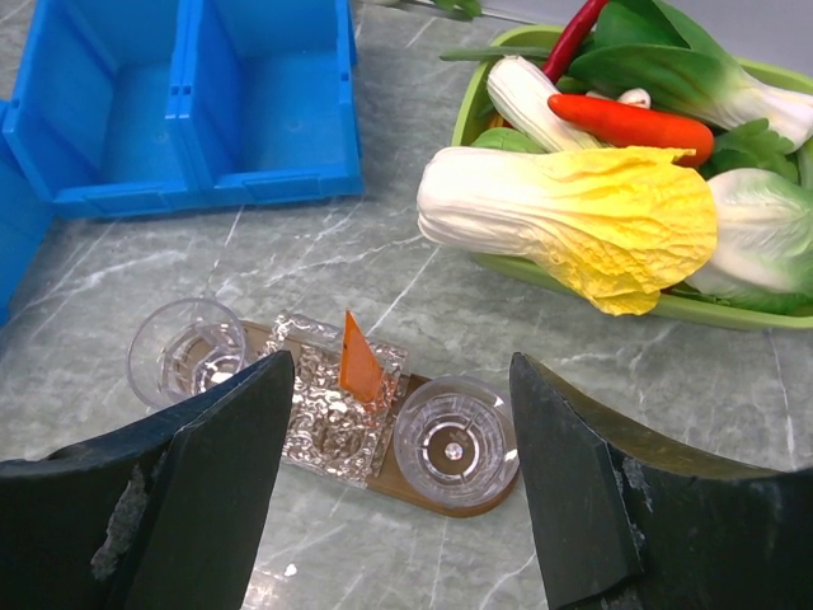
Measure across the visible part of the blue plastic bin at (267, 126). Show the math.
Physical size ≈ 15.2 cm
Edge pixels: (180, 103), (352, 96)
Size in the image = √((352 - 180)² + (103 - 96)²) = 172 px
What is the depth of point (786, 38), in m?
0.555
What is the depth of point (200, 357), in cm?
42.6
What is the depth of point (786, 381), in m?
0.453
